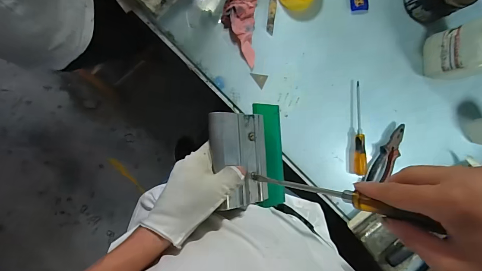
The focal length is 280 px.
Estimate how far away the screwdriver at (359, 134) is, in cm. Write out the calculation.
Opposite edges: (358, 80), (358, 175)
Actual size parallel to the image plane ≈ 24.7 cm
Size in the image = 175 - 80 = 95 px
Depth = focal length * actual size / size in the image = 280 * 24.7 / 95 = 72.8 cm
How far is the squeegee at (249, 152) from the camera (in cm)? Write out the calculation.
Opposite edges: (253, 103), (253, 204)
Actual size parallel to the image plane ≈ 14.3 cm
Size in the image = 204 - 103 = 101 px
Depth = focal length * actual size / size in the image = 280 * 14.3 / 101 = 39.6 cm
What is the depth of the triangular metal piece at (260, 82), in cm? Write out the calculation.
Opposite edges: (251, 76), (268, 76)
Actual size parallel to the image plane ≈ 4.4 cm
Size in the image = 268 - 251 = 17 px
Depth = focal length * actual size / size in the image = 280 * 4.4 / 17 = 72.5 cm
